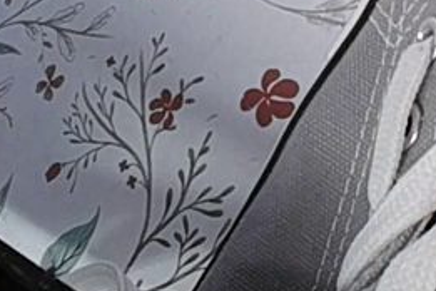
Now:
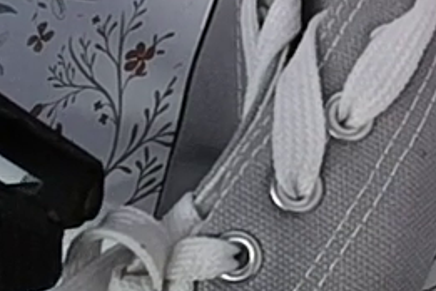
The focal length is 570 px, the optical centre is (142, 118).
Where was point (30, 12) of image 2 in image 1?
[36, 53]
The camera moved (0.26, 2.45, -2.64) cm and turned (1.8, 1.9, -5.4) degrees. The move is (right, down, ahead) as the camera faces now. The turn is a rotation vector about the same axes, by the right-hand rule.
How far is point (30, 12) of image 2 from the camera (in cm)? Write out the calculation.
In image 1: (36, 53)
Lens distortion: small
Corrected for the turn = (36, 53) rotated by (-1.8, -1.9, 5.4) degrees = (23, 60)
Parallax in y = 60 - 12 = 48 px
Pixels from centre = 60 - 118 = -58 px
Depth = (focal length · move down - pixels from centre · move ahead) / parallax = (570 · 2.45 - (-58) · (-2.64)) / 48 = (1396.5 - 153.12) / 48 = 1243.38 / 48 = 25.9 cm
